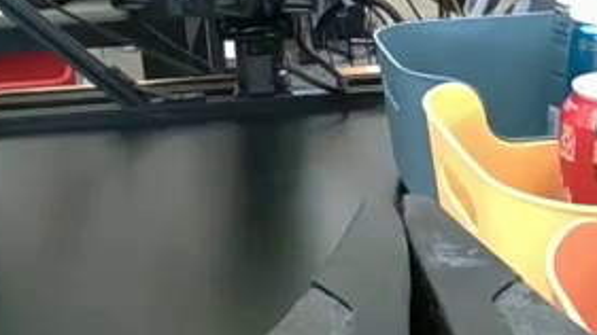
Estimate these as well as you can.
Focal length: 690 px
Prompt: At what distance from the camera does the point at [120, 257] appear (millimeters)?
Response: approximately 506 millimeters

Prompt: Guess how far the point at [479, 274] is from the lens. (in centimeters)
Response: approximately 7.8 centimeters

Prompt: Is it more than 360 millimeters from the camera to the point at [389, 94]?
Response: yes

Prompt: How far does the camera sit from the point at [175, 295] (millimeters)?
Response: approximately 457 millimeters

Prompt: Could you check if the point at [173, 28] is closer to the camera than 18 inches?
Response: no

